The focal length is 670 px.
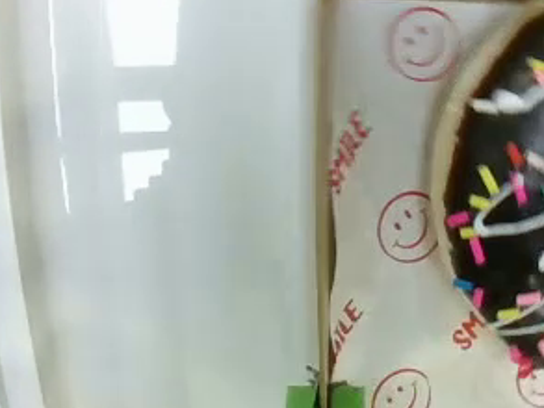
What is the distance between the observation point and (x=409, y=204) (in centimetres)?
15.6

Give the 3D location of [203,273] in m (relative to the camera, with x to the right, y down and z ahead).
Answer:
(-0.016, 0.016, 0.154)

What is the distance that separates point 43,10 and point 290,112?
0.192ft

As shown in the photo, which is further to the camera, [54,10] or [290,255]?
[290,255]

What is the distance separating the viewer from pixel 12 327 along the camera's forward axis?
0.134 meters

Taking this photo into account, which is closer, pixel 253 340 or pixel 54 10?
pixel 54 10

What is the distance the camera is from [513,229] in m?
0.126

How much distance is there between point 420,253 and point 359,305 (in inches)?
0.76

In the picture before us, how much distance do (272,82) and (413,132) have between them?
0.113 feet

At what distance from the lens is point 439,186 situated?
140mm

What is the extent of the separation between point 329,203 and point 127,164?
0.046 meters

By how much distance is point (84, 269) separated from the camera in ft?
0.475

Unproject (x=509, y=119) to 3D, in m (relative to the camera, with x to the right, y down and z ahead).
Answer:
(0.046, -0.017, 0.124)

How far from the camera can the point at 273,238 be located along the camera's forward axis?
155 mm

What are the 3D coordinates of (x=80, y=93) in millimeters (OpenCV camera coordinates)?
(-41, -24, 141)

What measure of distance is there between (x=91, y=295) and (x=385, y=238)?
0.227 feet

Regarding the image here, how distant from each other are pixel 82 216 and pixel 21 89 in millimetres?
31

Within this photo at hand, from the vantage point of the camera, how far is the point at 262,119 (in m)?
0.149

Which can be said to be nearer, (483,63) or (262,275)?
(483,63)

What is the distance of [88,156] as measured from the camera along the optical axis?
144 millimetres

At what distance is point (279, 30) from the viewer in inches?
5.76
